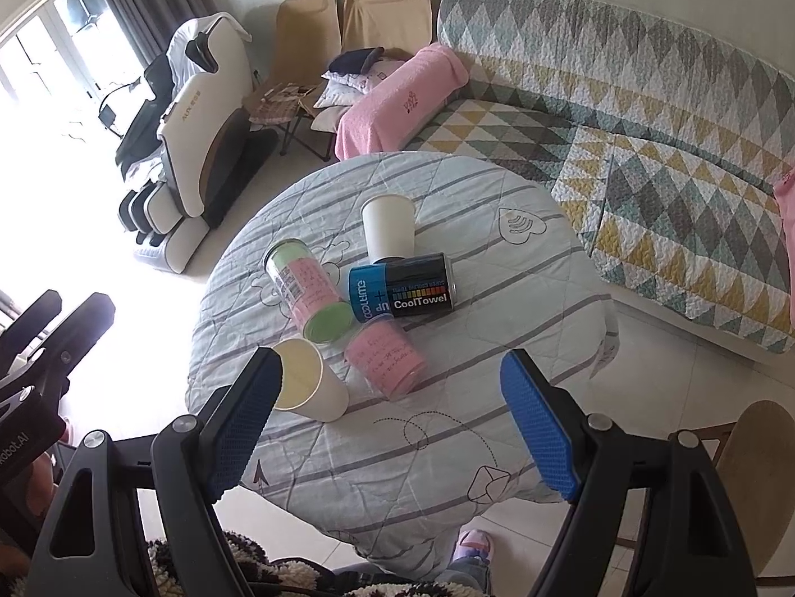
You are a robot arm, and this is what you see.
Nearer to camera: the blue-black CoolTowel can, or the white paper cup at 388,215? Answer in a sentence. The blue-black CoolTowel can is nearer.
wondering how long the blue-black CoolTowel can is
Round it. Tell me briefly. Looks like 11 centimetres.
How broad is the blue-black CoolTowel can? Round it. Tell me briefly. Around 6 centimetres, I'd say.
